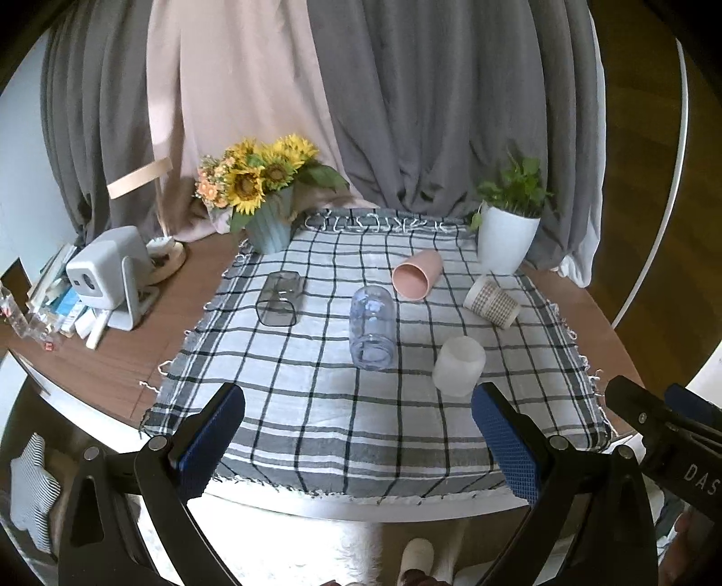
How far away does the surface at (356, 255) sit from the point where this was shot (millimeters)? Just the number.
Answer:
627
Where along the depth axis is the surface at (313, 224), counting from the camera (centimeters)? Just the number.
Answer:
71.9
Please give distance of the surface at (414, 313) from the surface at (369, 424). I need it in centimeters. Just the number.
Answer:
22.2
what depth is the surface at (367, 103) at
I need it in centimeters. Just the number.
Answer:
49.5
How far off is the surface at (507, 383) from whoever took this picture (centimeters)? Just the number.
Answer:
36.3
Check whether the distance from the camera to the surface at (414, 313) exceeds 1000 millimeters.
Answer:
Nope.
